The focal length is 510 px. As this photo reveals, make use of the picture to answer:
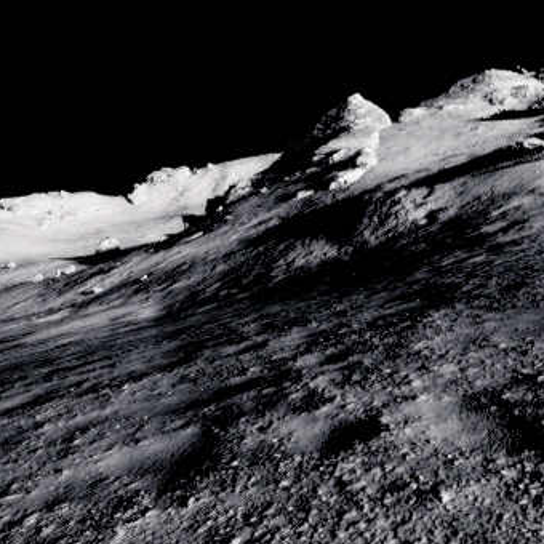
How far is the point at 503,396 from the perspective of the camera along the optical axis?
3.85 m

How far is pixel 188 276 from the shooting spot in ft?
109

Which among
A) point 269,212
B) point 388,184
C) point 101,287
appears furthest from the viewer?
point 269,212

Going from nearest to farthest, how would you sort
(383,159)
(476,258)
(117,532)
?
(117,532) → (476,258) → (383,159)

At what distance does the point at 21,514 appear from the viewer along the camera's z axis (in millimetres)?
3002

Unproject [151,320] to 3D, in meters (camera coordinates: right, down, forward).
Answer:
(-5.24, 2.13, 21.63)

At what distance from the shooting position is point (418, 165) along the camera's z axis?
53547 millimetres

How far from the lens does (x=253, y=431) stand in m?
3.92

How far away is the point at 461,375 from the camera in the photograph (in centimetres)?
447

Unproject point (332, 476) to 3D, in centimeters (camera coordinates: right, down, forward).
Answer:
(36, 123, 298)

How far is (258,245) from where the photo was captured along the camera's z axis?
115 ft

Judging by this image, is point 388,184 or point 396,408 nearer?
point 396,408

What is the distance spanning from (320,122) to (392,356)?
3335 inches

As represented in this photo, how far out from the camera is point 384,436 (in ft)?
11.3

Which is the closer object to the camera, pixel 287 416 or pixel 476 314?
pixel 287 416

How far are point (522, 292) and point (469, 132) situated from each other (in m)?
63.8

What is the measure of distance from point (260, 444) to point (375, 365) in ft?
6.51

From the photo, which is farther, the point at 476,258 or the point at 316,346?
the point at 476,258

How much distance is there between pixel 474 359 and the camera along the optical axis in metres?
4.86

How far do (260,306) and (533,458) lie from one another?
1221cm

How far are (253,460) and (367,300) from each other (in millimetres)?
7513

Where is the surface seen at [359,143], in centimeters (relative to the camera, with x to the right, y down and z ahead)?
(1014, -1504, 6862)

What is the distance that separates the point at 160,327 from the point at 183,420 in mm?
11785
